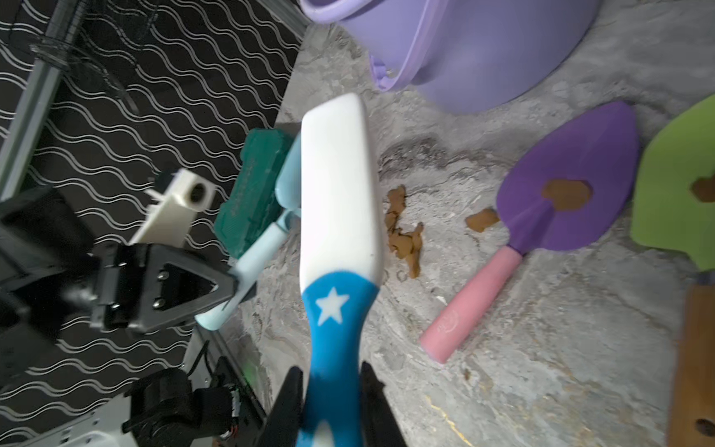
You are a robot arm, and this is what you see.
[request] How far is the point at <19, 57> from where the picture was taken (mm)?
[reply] About 393 millimetres from the camera.
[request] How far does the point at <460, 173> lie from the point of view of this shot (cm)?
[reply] Roughly 29.4 centimetres from the viewpoint.
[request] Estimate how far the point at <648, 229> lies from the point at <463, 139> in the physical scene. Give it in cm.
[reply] Just about 15.7 centimetres.
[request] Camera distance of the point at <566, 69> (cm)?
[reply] It's 25.5 centimetres away.
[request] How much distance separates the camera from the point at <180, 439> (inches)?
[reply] I'd estimate 14.1 inches.
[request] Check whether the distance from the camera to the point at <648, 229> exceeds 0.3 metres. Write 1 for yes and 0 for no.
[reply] 0
